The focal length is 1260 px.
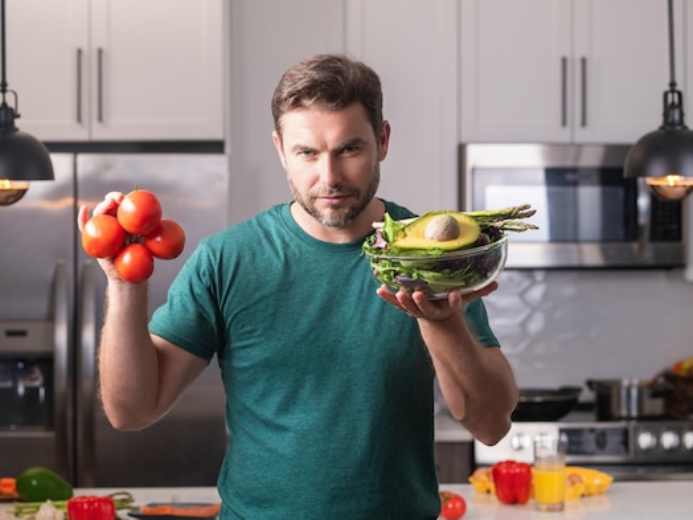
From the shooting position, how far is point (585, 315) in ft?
16.7

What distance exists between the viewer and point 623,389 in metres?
4.58

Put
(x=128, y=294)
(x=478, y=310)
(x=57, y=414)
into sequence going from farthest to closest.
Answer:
(x=57, y=414)
(x=478, y=310)
(x=128, y=294)

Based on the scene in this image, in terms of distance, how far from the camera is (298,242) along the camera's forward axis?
213 centimetres

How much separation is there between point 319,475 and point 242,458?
0.14 meters

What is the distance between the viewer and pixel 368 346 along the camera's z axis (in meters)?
2.05

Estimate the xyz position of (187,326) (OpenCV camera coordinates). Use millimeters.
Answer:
(-263, 109, 2083)

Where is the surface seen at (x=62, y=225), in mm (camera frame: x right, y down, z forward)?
(-965, -117, 4291)

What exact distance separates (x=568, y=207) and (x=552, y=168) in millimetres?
154

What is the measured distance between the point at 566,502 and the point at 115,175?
196cm

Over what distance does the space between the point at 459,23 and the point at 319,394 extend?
9.52 feet

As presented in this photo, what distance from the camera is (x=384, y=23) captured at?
4.65m

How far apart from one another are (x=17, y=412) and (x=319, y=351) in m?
2.55

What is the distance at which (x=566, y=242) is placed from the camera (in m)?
4.69

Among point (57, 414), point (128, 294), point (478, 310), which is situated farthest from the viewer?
point (57, 414)

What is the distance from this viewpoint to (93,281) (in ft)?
14.0

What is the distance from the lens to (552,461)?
3.06 meters

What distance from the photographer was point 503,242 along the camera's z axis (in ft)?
5.92

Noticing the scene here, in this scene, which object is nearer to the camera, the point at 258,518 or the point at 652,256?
the point at 258,518

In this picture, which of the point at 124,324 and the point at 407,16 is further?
the point at 407,16

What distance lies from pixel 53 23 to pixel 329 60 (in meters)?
2.57

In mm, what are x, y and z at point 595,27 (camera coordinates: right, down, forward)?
(929, -868, 4726)
